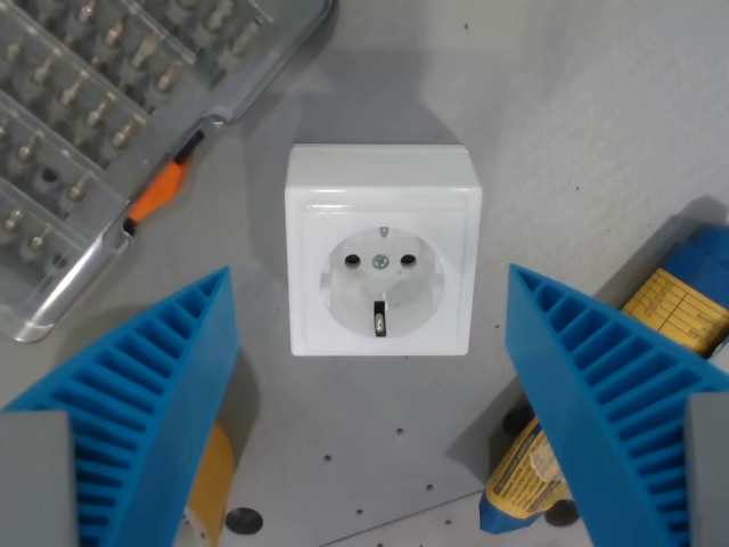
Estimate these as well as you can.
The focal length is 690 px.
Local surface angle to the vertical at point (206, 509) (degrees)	0
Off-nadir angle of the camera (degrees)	26
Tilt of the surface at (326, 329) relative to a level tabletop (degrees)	1
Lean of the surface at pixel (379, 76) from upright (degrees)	90
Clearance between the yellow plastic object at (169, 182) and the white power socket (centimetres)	4
